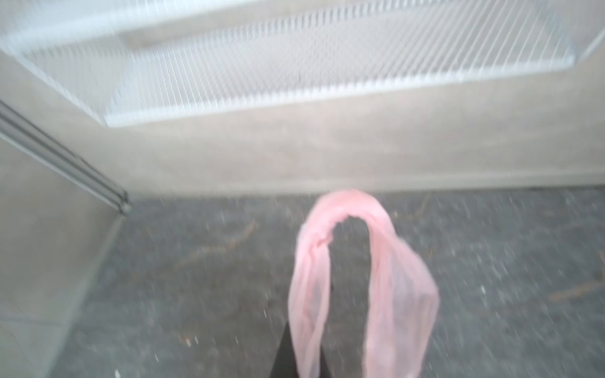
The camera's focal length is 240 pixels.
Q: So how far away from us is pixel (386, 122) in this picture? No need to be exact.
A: 38 cm
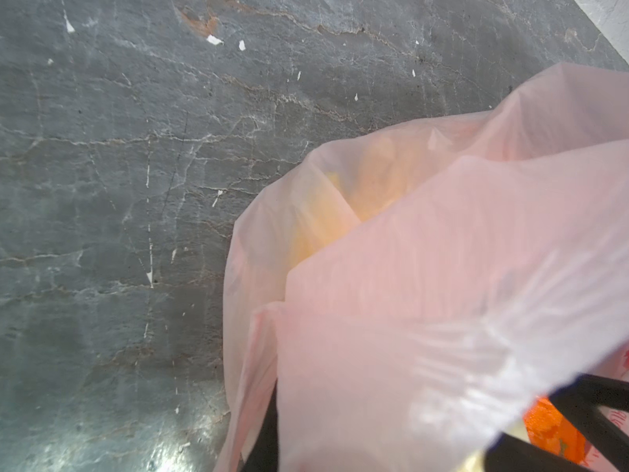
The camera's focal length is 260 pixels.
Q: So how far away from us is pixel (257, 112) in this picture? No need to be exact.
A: 14 cm
